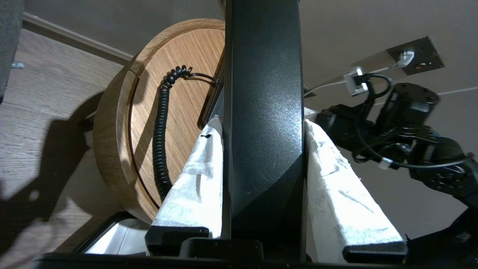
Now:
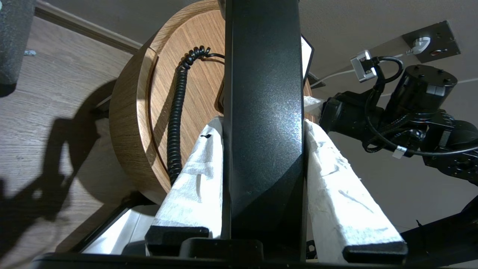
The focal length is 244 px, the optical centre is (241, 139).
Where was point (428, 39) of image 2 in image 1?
[412, 53]
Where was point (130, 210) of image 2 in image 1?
[117, 225]
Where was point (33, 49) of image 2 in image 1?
[20, 61]
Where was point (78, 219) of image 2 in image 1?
[67, 231]
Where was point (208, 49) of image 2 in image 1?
[190, 69]
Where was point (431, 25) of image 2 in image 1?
[414, 40]
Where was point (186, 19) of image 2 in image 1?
[169, 40]
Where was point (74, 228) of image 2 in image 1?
[62, 241]
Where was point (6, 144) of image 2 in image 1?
out of view
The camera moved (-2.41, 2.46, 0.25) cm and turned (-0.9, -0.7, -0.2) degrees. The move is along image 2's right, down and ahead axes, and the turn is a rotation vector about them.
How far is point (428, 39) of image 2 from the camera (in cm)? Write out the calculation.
Same point in image 1: (412, 53)
Lens distortion: small
With the camera's turn undone = (412, 53) rotated by (0.9, 0.7, 0.2) degrees = (418, 49)
Shift in x = 418 − 428 = -10 px
Pixels from centre = 418 − 241 = 177 px
Depth = (focal length × move right − pixels from centre × move ahead) ÷ shift = (244 × (-2.41) − 177 × 0.25) ÷ (-10) = (-588.04 − 44.25) ÷ (-10) = -632.29 ÷ (-10) = 63.2 cm
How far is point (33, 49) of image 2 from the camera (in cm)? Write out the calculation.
Same point in image 1: (20, 61)
Lens distortion: small
With the camera's turn undone = (20, 61) rotated by (0.9, 0.7, 0.2) degrees = (25, 57)
Shift in x = 25 − 33 = -8 px, too small to triangulate
Estimated depth ≈ 68.3 cm
